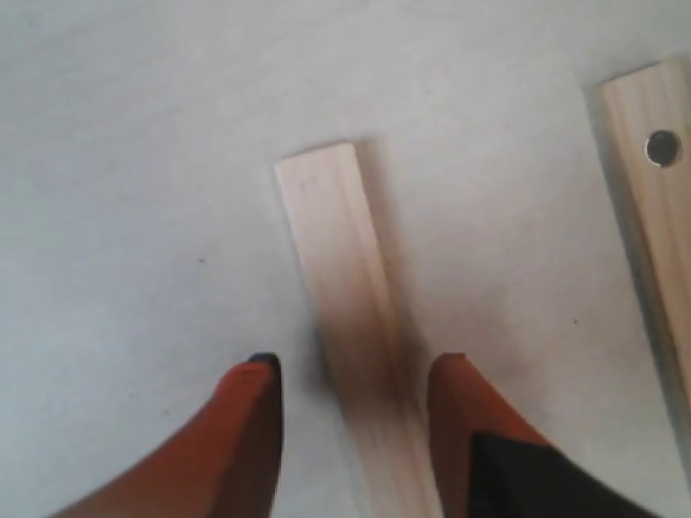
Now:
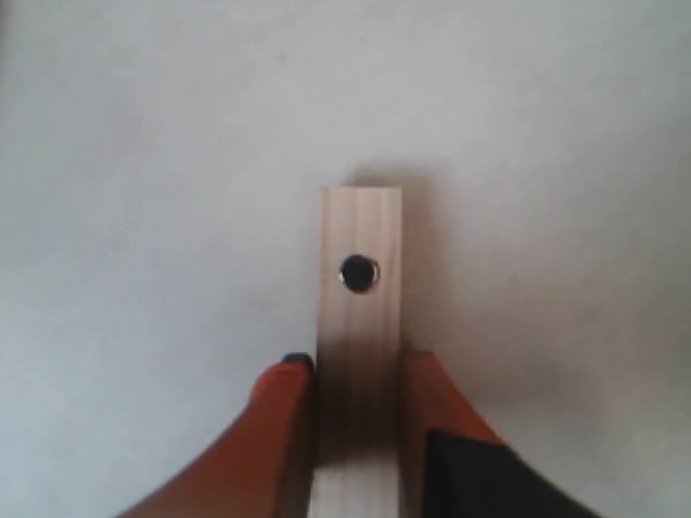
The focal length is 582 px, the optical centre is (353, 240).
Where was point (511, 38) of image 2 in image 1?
out of view
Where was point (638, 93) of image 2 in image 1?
out of view
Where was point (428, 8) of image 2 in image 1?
out of view
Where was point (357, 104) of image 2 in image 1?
out of view
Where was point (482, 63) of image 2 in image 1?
out of view
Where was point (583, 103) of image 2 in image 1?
out of view
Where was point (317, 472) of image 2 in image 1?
on the gripper
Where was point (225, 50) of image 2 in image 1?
out of view
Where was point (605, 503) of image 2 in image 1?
out of view
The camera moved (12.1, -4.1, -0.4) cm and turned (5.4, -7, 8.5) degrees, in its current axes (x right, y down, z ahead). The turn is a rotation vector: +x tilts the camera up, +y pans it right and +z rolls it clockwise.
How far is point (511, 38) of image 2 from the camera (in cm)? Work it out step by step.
Match in image 1: out of view, so can't triangulate
Depth by eye: about 12.6 cm
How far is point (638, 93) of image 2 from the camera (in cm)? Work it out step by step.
Match in image 1: out of view, so can't triangulate
Depth by eye: about 12.5 cm
